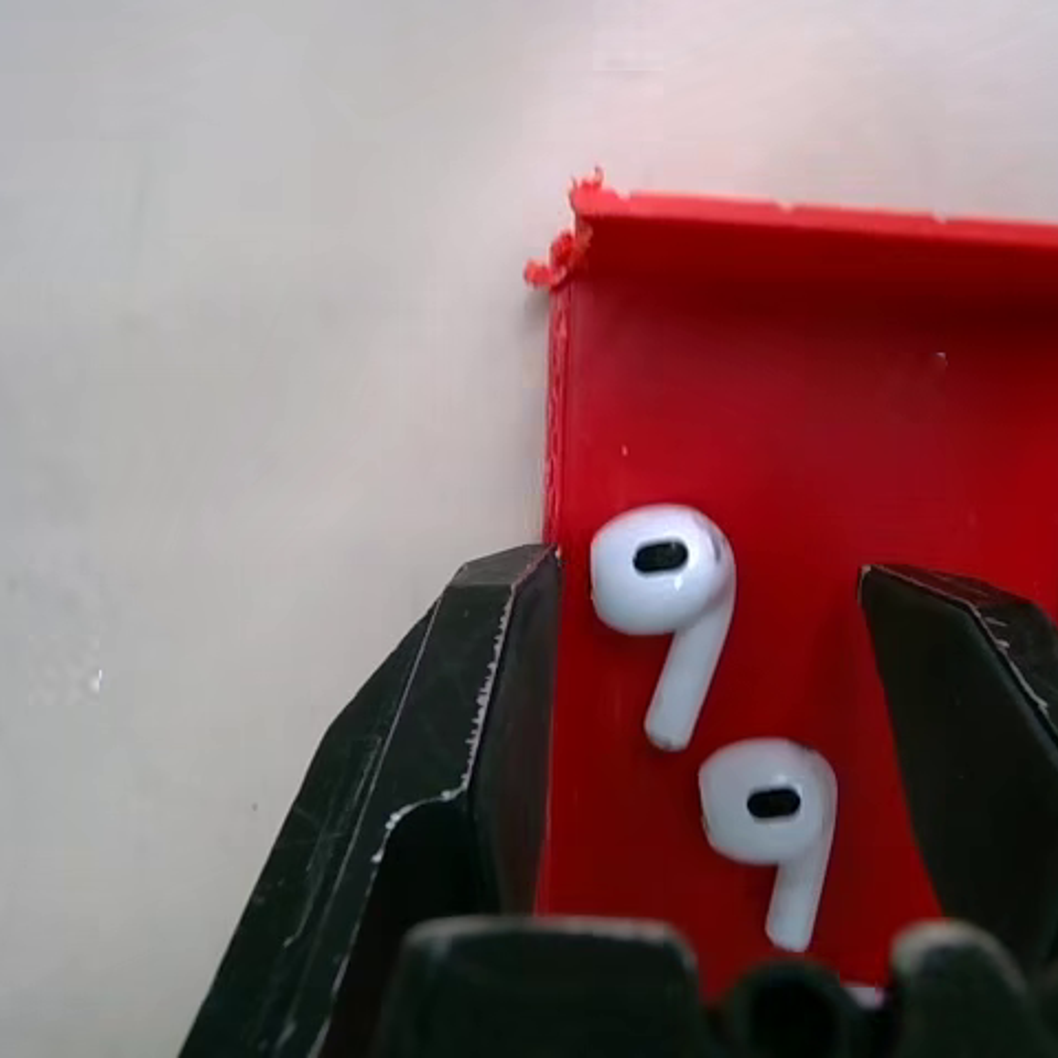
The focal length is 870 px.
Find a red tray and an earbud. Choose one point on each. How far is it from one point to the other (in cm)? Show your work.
Red tray: at (1032, 408), depth ~ 11.0 cm
Earbud: at (660, 560), depth ~ 9.9 cm
Gap in the image plane ~ 5.1 cm
Depth gap = 11.0 - 9.9 = 1.1 cm
Total distance = sqrt(gap in the image plane**2 + depth gap**2) = sqrt(5.1**2 + 1.1**2) = 5.2 cm
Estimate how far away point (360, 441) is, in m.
0.108
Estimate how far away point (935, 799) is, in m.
0.082
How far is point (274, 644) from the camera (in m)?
0.112
